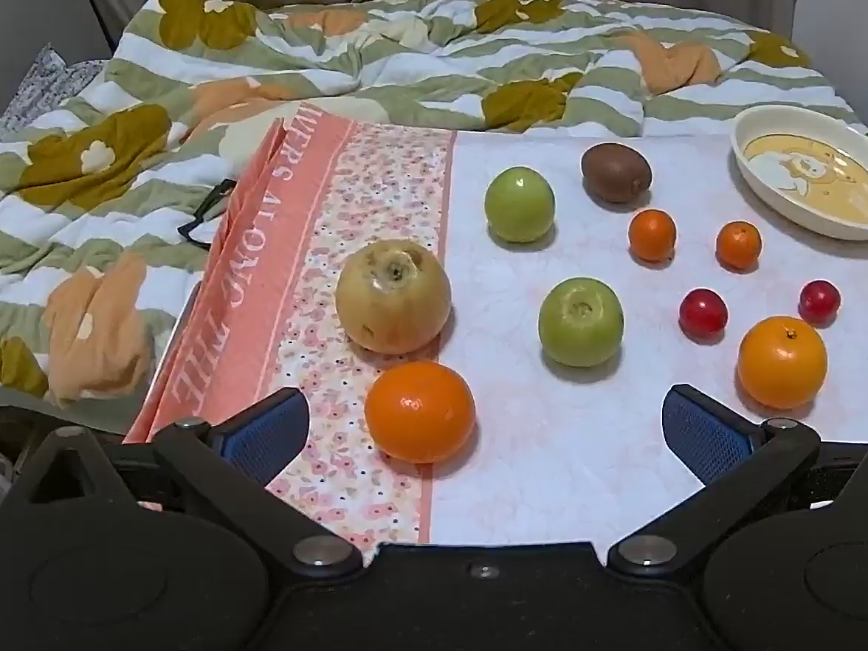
- Approaching the orange at pixel (421,413) to sweep it over to the green apple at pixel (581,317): come at it from the left or right, in camera terms?
- Left.
- If paper is unrolled rightward across the image from beyond both, which of the orange at pixel (421,413) or the green apple vanishes under it second?
- The green apple.
